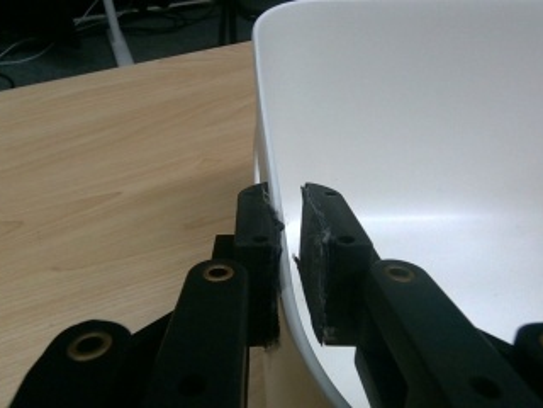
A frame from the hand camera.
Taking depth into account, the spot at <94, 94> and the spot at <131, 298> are 9.7 in apart.
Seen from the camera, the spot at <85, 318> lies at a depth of 8.4 in.
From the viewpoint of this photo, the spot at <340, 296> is 3.1 in away.
